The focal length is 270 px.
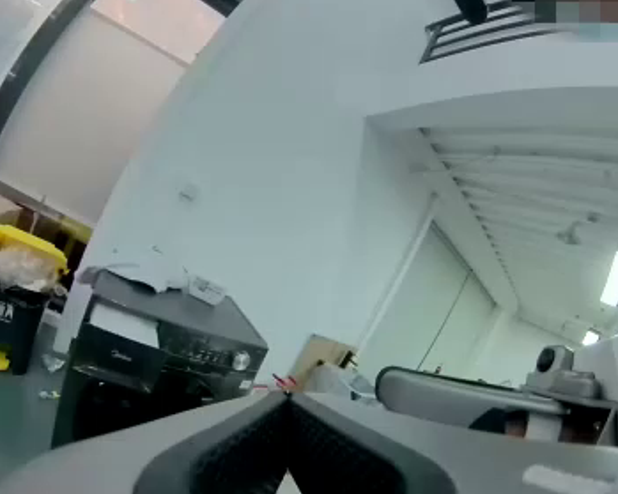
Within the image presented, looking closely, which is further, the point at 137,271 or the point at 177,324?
the point at 137,271

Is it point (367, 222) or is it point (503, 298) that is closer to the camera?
point (367, 222)

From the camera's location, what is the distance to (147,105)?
140.9 centimetres

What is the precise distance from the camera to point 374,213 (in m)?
2.168

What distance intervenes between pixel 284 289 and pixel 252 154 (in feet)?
3.030

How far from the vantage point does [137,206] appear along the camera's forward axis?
4.113 feet

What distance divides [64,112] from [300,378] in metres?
2.571

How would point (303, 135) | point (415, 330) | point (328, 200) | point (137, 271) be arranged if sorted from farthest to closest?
1. point (415, 330)
2. point (328, 200)
3. point (303, 135)
4. point (137, 271)

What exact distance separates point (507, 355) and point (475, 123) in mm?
4648

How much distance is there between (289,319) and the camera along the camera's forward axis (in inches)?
76.05

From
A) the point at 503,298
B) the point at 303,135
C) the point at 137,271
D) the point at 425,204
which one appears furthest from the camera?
the point at 503,298

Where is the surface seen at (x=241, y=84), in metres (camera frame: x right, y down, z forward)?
(-0.375, -0.959, 1.414)

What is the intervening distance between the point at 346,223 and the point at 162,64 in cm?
168.4

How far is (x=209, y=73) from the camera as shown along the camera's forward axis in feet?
4.290

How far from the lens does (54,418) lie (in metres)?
0.737

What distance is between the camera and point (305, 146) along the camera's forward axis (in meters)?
1.710

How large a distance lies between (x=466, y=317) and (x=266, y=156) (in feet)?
13.335

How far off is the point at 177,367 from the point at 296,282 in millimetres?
1255

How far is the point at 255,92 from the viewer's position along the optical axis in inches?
57.88

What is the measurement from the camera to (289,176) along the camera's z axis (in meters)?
1.694

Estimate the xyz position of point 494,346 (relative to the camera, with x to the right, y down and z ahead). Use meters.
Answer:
(3.558, 1.807, 4.370)

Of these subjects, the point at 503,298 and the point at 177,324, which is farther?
the point at 503,298

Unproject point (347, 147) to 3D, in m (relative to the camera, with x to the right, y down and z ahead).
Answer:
(0.286, -0.719, 1.891)
